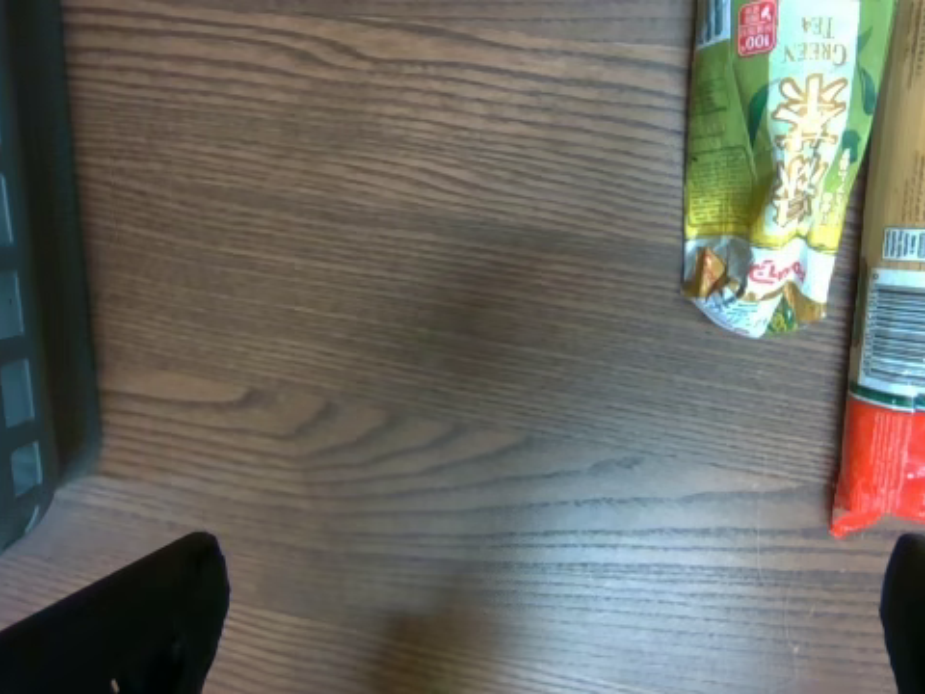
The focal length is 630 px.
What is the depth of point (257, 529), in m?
0.316
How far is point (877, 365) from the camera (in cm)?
22.7
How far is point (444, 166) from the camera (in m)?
0.259
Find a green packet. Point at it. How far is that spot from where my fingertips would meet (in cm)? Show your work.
Where the fingertips would meet: pixel (538, 571), depth ≈ 9.5 cm
Green packet: pixel (792, 54), depth ≈ 18.6 cm
Ahead = object depth - fingertip depth = 18.6 - 9.5 = 9.1 cm
Right of the fingertips ≈ 7.5 cm
Down from the fingertips ≈ -12.2 cm
Total distance = √(ahead² + right² + down²) = √(9.1² + 7.5² + (-12.2)²) = 17.0 cm
